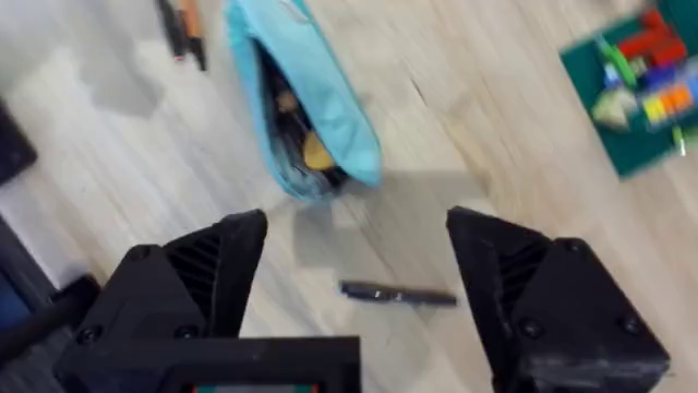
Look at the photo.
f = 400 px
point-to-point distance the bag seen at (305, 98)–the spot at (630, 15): 36.5 cm.
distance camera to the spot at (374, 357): 45.2 cm.
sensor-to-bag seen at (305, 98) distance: 33.7 cm.
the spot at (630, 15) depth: 42.6 cm.
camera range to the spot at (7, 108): 42.0 cm.
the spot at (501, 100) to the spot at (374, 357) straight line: 31.7 cm.
